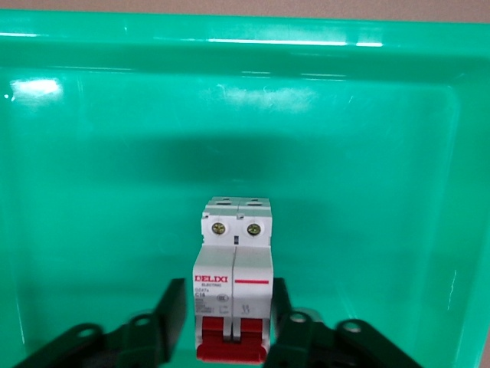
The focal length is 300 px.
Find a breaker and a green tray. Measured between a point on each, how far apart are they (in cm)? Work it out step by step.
Breaker: at (232, 272), depth ≈ 13.4 cm
Green tray: at (140, 116), depth ≈ 17.9 cm
Difference across the image ≈ 9.9 cm
Depth difference = 17.9 − 13.4 = 4.5 cm
Straight-line distance = √(difference across the image² + depth difference²) = √(9.9² + 4.5²) = 10.9 cm
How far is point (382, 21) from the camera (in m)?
0.134
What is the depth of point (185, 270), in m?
0.203
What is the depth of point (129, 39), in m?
0.143
